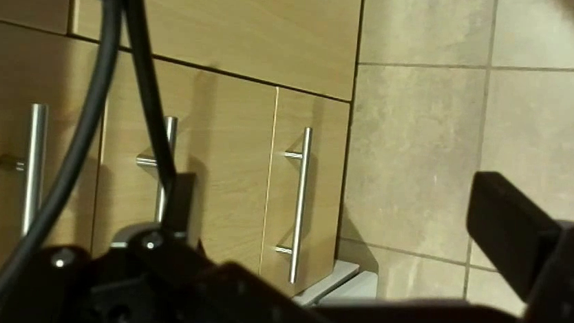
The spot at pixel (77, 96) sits 35.8 centimetres from the camera.
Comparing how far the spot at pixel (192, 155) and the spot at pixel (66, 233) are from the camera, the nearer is the spot at pixel (66, 233).
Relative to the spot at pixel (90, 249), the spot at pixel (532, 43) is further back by 57.1 centimetres.
